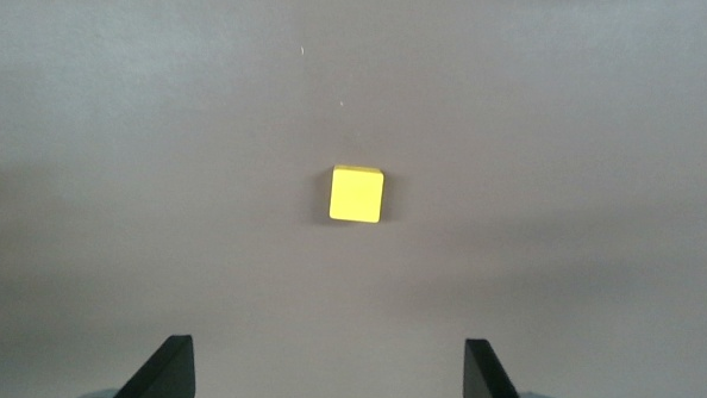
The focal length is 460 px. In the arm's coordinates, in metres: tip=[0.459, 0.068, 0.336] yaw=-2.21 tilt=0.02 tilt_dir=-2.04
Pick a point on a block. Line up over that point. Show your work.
Block: at (356, 186)
Where the gripper would land: (342, 210)
Gap right in the image ≈ 0.014 m
Gap up in the image ≈ 0.024 m
Image right, in the arm's axes = (cos(yaw), sin(yaw)) = (cos(-2.21), sin(-2.21)) = (-0.597, -0.803)
Image up, in the arm's axes = (-sin(yaw), cos(yaw)) = (0.803, -0.597)
Move = gap right · image right + gap up · image up = 0.014 · (-0.597, -0.803) + 0.024 · (0.803, -0.597) = (0.011, -0.026) m
Target = tip + move = (0.459, 0.068) + (0.011, -0.026) = (0.470, 0.042) m
Length of the move = √(0.011² + (-0.026)²) = 0.028 m
Lined up already (within 0.02 m)? 0.028 ≥ 0.02, so no
